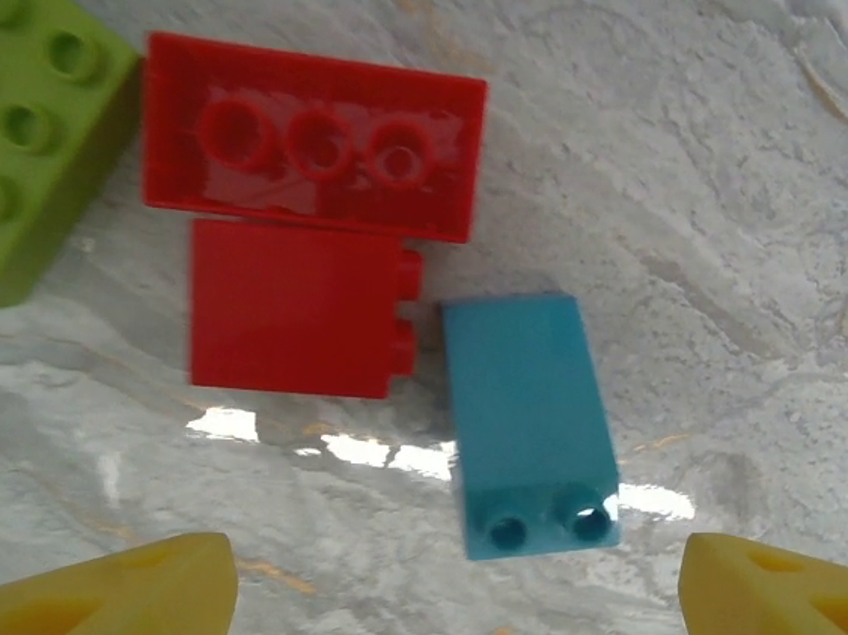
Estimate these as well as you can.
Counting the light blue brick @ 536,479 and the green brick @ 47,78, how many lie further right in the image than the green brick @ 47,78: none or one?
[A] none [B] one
[B]
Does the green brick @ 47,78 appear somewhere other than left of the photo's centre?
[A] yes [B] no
[B]
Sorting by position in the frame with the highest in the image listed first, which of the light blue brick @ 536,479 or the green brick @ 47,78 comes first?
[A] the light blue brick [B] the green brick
[B]
